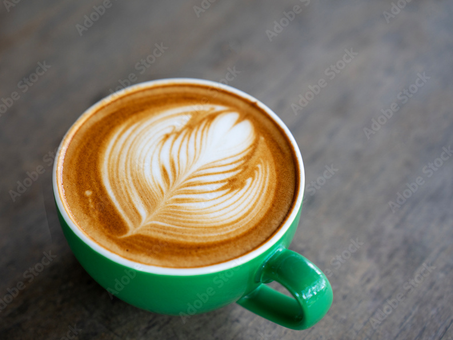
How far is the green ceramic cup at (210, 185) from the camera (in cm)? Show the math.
Endpoints: (53, 199), (302, 199)
Real size ≈ 9.7 cm
Size in pixels = 302 - 53 = 249 px
Focal length ≈ 970 px
Distance = focal length × real size / size in pixels = 970 × 9.7 / 249 = 37.8 cm
